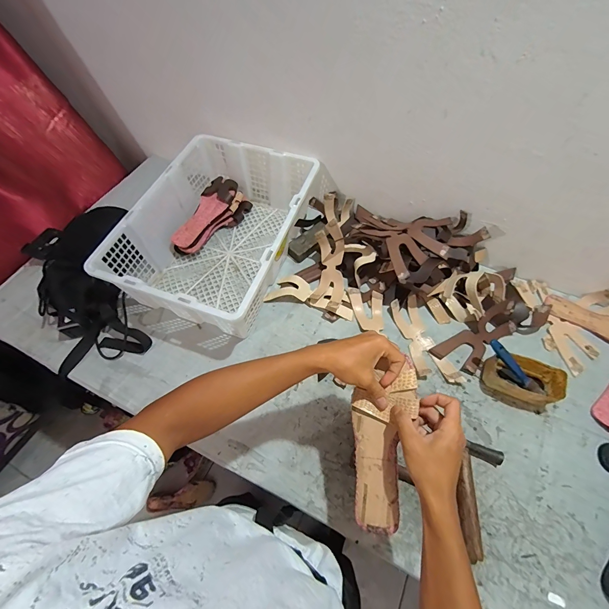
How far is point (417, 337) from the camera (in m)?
0.697
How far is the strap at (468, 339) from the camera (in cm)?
68.4
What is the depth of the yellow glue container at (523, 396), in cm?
63.8
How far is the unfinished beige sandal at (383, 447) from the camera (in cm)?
44.2
